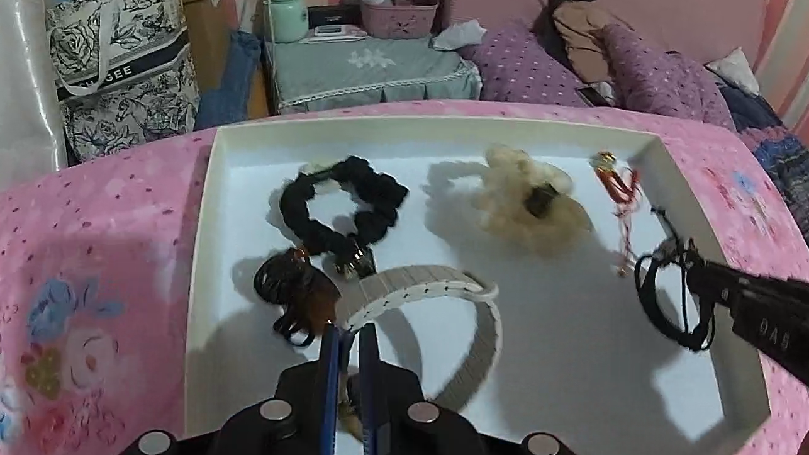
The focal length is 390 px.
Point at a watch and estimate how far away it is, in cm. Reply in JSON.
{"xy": [367, 297], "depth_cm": 13.6}
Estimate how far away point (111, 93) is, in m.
0.526
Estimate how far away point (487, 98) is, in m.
0.778
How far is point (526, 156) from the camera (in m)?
0.209
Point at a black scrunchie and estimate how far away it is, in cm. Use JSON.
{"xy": [377, 190], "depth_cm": 21.0}
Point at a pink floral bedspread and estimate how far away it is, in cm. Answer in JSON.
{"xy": [34, 343], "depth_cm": 15.0}
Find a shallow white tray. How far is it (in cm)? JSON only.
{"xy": [657, 415], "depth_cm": 15.3}
